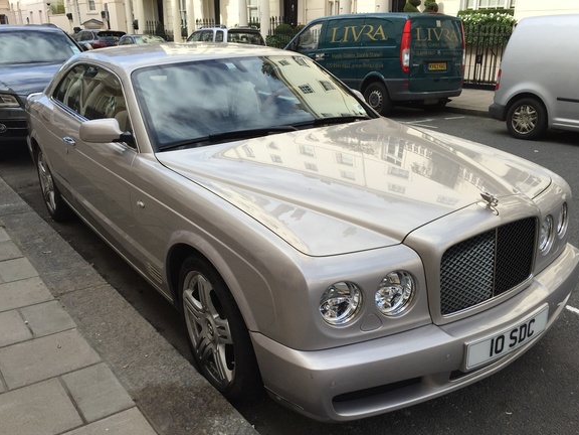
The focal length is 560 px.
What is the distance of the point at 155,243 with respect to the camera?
3.13 metres

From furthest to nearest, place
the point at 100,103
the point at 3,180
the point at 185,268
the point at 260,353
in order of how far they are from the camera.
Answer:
the point at 3,180 > the point at 100,103 > the point at 185,268 > the point at 260,353

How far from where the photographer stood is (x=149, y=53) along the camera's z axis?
155 inches

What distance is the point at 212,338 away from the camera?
2.76 meters

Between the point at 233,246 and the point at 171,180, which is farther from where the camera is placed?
the point at 171,180

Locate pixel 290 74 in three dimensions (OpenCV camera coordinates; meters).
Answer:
(0.00, -1.03, 4.03)

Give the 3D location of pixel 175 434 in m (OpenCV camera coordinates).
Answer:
(-0.49, 0.93, 2.42)

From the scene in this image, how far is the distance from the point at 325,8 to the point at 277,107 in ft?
76.7

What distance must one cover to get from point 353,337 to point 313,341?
0.16 meters

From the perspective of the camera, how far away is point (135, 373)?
2.85 meters

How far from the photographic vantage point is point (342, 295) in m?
2.16

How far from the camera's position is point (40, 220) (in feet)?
17.0

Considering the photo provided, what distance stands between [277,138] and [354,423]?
1672 millimetres

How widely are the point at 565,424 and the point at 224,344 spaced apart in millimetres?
1646

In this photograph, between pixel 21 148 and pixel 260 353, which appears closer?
pixel 260 353

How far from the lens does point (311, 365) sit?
2.11m

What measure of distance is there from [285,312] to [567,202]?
5.72ft

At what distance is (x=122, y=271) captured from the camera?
176 inches

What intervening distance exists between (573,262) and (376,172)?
3.78ft

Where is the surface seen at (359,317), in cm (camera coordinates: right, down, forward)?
(27, 39, 215)

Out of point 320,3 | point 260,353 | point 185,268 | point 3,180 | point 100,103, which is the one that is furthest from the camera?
point 320,3

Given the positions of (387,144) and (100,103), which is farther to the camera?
(100,103)

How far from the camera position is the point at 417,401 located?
2259 mm
